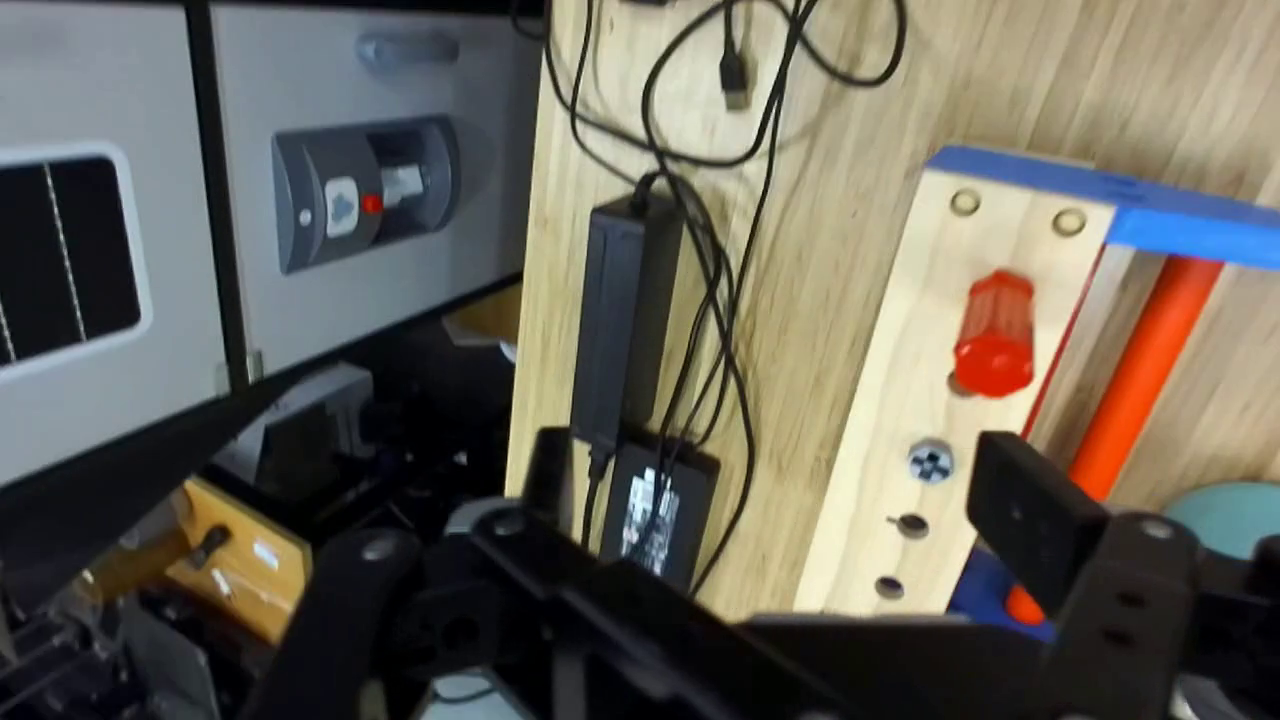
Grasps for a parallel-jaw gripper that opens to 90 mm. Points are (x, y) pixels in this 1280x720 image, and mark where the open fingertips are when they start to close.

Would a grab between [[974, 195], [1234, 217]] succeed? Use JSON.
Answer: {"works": false, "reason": "misses"}

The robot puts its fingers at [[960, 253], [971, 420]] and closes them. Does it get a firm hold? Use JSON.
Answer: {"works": true}

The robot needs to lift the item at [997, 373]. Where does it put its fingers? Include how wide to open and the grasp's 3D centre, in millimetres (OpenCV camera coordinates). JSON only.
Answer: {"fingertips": [[927, 328], [1072, 348]], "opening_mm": 46, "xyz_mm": [125, -9, 258]}

